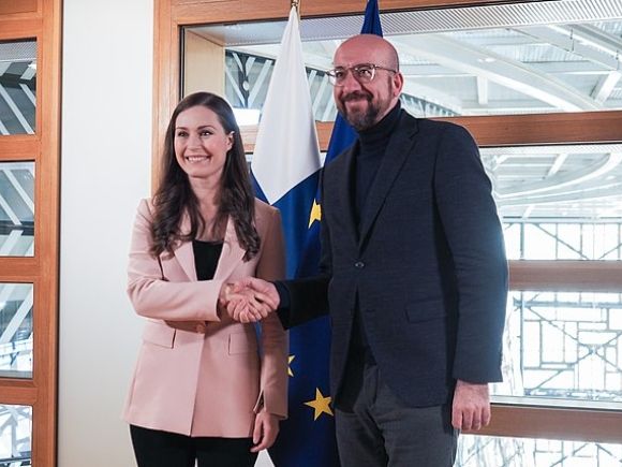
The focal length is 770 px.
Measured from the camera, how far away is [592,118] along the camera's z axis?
2.62 m

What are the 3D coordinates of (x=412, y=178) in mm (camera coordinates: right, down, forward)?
(224, -121, 1693)

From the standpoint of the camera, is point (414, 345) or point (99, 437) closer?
point (414, 345)

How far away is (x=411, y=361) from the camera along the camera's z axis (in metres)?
1.65

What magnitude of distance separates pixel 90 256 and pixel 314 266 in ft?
3.55

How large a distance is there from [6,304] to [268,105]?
1.52 meters

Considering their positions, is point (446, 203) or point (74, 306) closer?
point (446, 203)

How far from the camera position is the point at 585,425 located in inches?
104

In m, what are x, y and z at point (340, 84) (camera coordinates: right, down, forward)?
(0.07, -0.35, 1.79)

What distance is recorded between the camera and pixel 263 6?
289 cm

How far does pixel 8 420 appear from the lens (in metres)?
3.27

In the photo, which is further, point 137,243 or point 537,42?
point 537,42

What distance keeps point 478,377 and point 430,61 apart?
1607 millimetres

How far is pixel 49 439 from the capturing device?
3069mm

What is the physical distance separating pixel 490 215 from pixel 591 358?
1401 mm

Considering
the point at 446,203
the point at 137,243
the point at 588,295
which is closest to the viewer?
the point at 446,203

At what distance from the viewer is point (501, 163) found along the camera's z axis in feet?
9.10

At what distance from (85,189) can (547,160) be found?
1.77m

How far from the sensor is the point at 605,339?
276 cm

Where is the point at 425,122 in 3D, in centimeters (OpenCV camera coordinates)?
(26, -25, 177)

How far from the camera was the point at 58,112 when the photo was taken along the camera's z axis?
3.06m

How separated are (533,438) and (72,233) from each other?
1.91 m

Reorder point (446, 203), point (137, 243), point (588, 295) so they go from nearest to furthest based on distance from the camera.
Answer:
point (446, 203), point (137, 243), point (588, 295)
